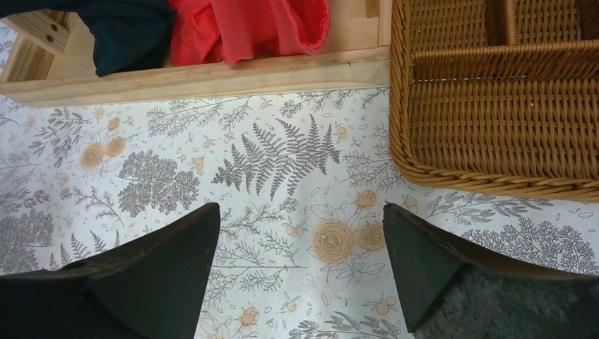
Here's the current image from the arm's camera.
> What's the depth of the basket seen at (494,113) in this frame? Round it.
30 centimeters
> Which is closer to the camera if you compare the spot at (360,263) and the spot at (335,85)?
the spot at (360,263)
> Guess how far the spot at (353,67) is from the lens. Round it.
32 centimeters
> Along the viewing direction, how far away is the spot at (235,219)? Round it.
35 centimeters
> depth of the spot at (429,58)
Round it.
29 centimeters
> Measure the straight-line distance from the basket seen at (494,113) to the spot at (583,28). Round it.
12 centimeters
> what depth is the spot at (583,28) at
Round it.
31 centimeters
